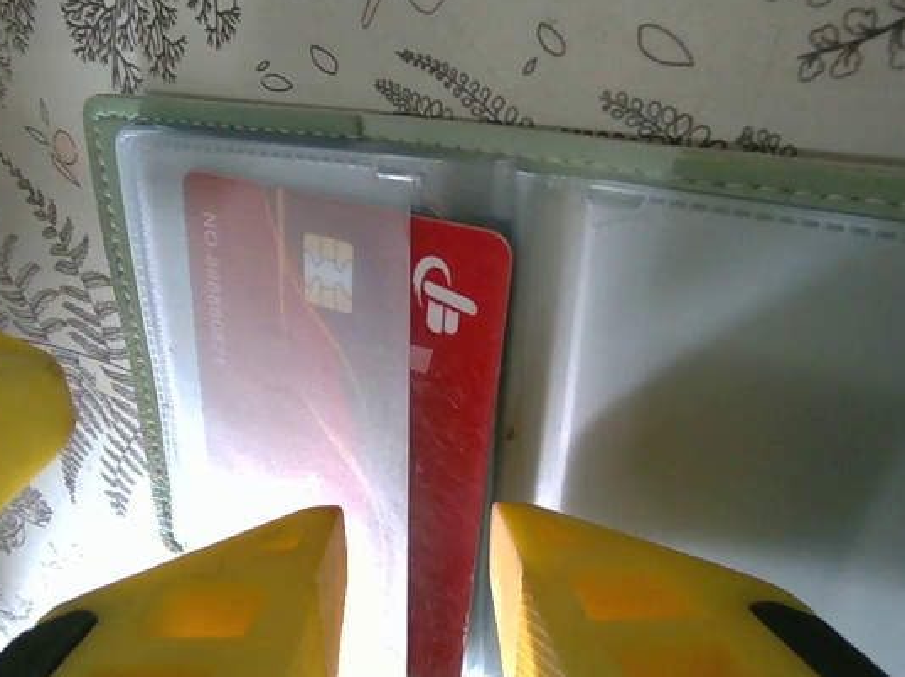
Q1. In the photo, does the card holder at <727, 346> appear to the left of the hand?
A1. No

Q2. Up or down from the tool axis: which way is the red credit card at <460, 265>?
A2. Up

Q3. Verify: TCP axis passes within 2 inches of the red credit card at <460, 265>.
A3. Yes

